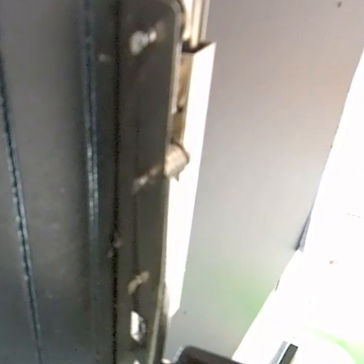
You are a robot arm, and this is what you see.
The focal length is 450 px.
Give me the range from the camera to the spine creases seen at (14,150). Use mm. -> ~62 millimetres
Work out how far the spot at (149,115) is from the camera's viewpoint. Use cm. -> ~8.1 centimetres
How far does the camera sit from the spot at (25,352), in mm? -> ~76 millimetres
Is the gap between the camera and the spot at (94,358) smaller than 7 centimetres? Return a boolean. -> False
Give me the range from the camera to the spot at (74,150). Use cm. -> ~7.5 centimetres
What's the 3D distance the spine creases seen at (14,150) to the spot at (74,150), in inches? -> ~0.6 inches
